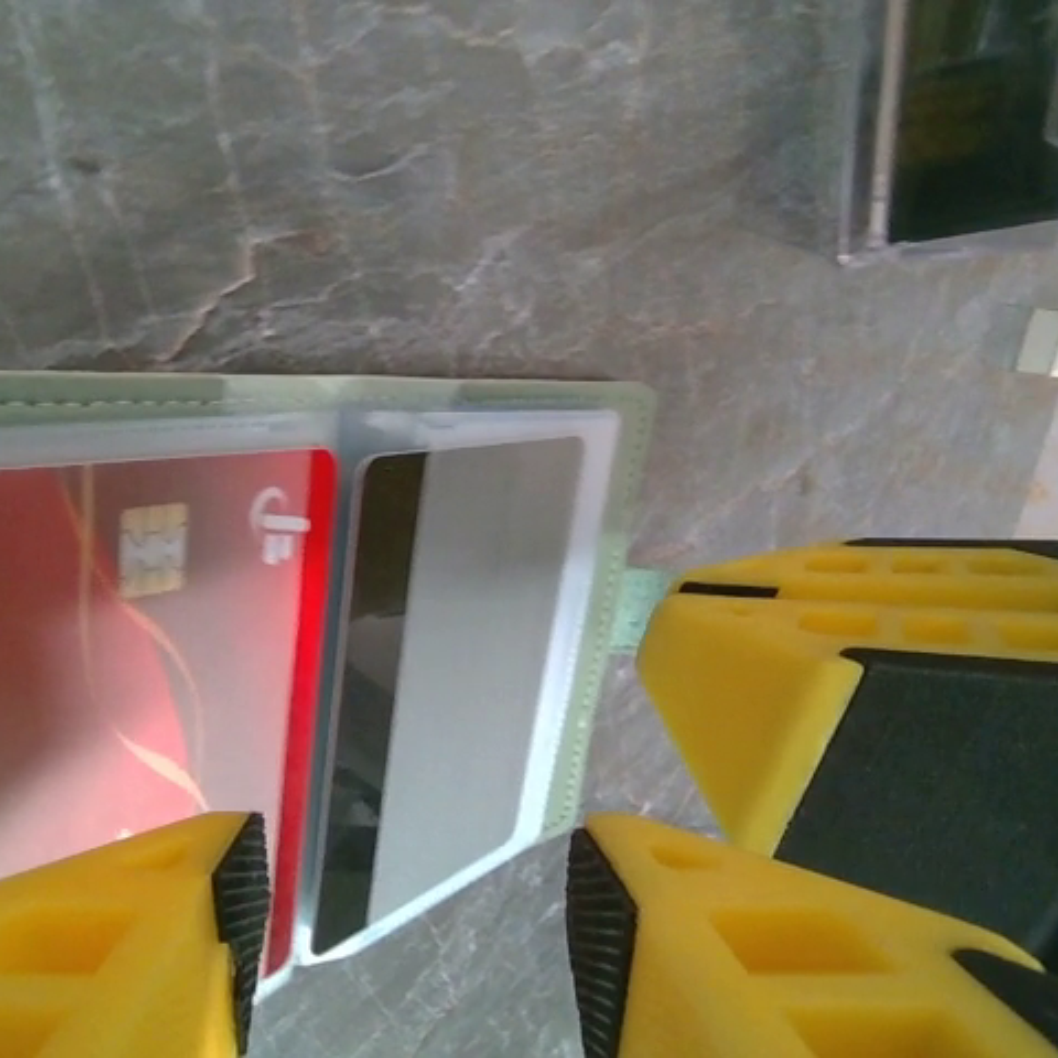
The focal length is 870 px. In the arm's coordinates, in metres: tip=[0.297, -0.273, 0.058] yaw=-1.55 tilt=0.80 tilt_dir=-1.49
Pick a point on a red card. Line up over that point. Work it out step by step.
Red card: pixel (89, 684)
Where the gripper would land: (235, 723)
Error right in the image ~ -0.018 m
Error up in the image ~ 0.014 m
Image right, in the arm's axes = (cos(yaw), sin(yaw)) = (cos(-1.55), sin(-1.55)) = (0.021, -1.000)
Image up, in the arm's axes = (-sin(yaw), cos(yaw)) = (1.000, 0.021)
Move = error right * image right + error up * image up = -0.018 * (0.021, -1.000) + 0.014 * (1.000, 0.021) = (0.014, 0.018) m
Goal = tip + move = (0.297, -0.273) + (0.014, 0.018) = (0.311, -0.255) m
Distance to move = sqrt(0.014**2 + 0.018**2) = 0.023 m
Lined up before the move (within 0.02 m)? 0.023 >= 0.02, so no
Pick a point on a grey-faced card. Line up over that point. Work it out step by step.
Grey-faced card: pixel (474, 651)
Where the gripper would land: (235, 723)
Error right in the image ~ 0.049 m
Error up in the image ~ -0.011 m, ignoring height (the point only appears above the landing spot because of the viewpoint)
Image right, in the arm's axes = (cos(yaw), sin(yaw)) = (cos(-1.55), sin(-1.55)) = (0.021, -1.000)
Image up, in the arm's axes = (-sin(yaw), cos(yaw)) = (1.000, 0.021)
Move = error right * image right + error up * image up = 0.049 * (0.021, -1.000) + (-0.011) * (1.000, 0.021) = (-0.010, -0.049) m
Goal = tip + move = (0.297, -0.273) + (-0.010, -0.049) = (0.287, -0.322) m
Distance to move = sqrt((-0.010)**2 + (-0.049)**2) = 0.050 m
Lined up before the move (within 0.02 m)? 0.050 >= 0.02, so no
